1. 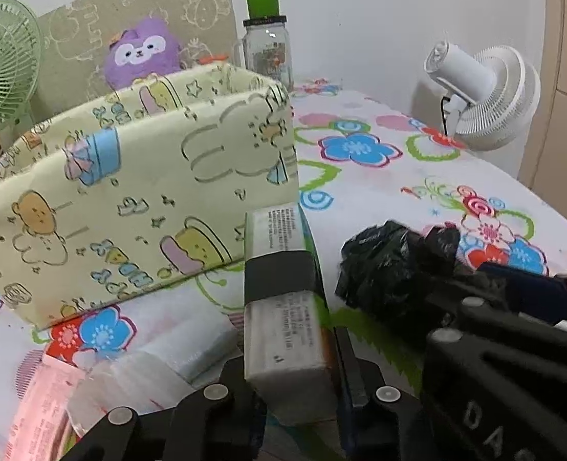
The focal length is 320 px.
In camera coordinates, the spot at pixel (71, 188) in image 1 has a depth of 117 mm.
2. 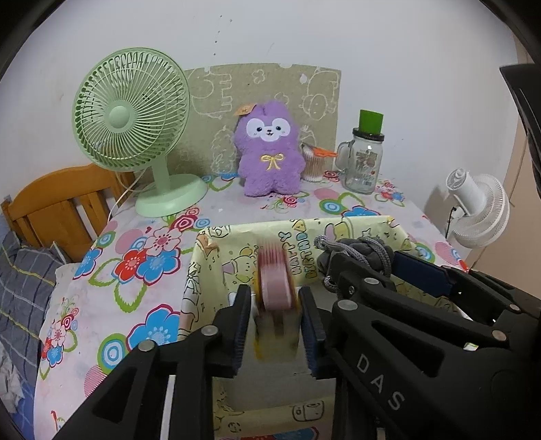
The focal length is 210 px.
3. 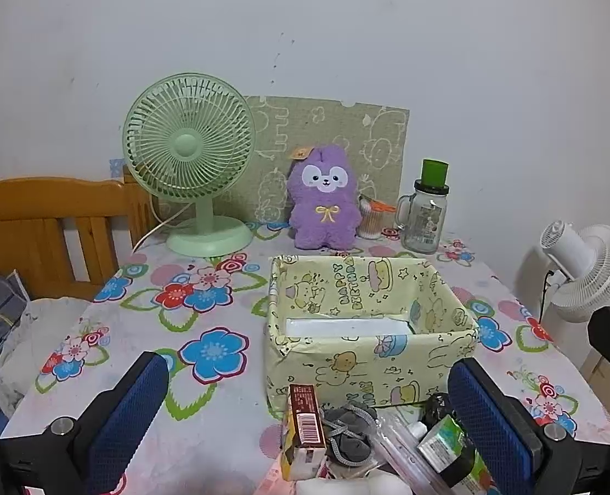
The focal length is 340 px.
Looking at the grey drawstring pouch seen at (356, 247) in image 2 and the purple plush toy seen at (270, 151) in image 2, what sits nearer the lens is the grey drawstring pouch.
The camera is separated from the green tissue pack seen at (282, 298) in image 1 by 88 mm.
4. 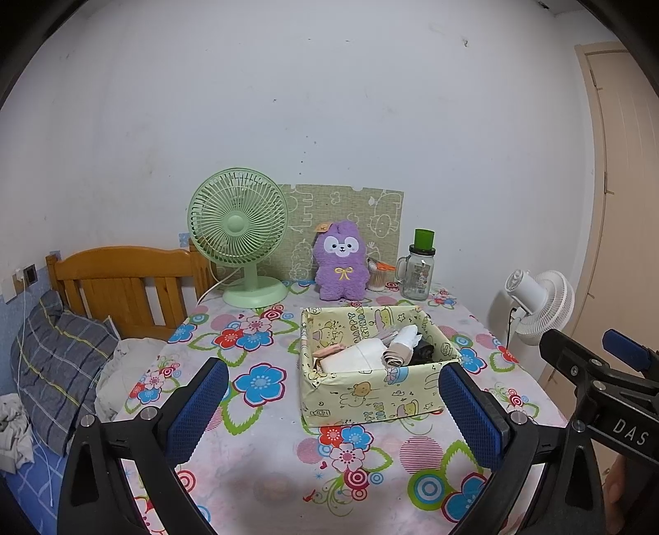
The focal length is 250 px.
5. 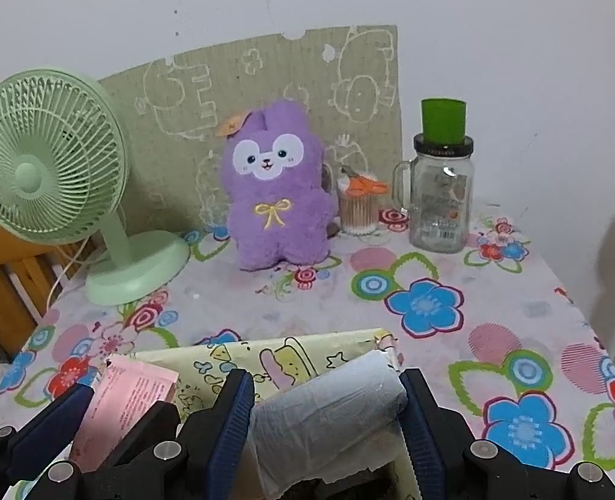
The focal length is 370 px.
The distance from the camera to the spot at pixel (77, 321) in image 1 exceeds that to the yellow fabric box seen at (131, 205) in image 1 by 25 mm.
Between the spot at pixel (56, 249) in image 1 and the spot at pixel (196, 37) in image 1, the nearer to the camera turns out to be the spot at pixel (56, 249) in image 1.
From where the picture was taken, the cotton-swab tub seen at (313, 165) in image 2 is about 464 mm away.
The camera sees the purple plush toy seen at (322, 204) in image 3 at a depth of 631 mm.
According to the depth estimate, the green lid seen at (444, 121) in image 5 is 370 mm from the camera.
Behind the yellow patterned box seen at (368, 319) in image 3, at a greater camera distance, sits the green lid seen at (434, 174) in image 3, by 178 mm.
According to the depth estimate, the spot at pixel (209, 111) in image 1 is 128 mm from the camera.
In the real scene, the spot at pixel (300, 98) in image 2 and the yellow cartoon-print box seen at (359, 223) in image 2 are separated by 394 mm, point to point.
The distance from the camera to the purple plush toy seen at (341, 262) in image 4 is 630 mm.
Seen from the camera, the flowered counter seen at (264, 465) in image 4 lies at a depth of 230 mm.
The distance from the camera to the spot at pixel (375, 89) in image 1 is 698 mm.
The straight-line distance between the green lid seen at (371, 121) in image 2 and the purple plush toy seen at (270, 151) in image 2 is 218 mm.
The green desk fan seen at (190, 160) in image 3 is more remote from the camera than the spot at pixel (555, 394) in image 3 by 175 mm.
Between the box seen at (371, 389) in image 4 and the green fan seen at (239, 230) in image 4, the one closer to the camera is the box.
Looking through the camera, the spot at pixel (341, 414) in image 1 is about 73 mm away.
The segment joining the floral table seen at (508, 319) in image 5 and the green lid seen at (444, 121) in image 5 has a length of 221 mm.
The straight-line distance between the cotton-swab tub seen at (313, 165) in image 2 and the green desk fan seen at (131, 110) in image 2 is 382 mm.
